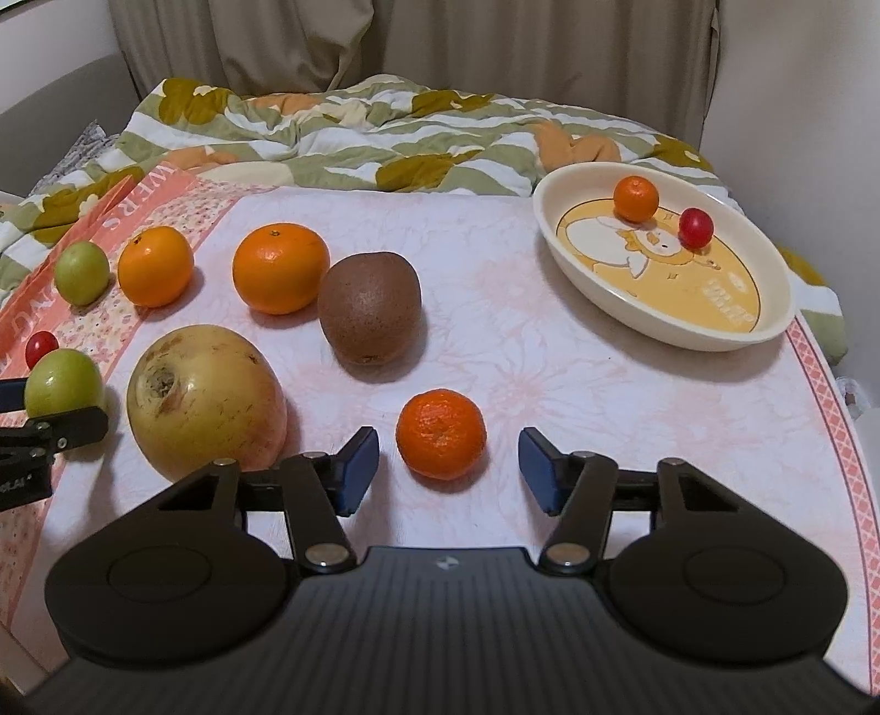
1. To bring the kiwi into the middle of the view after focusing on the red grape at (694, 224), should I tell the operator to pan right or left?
left
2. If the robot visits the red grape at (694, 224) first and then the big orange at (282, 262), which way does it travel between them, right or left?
left
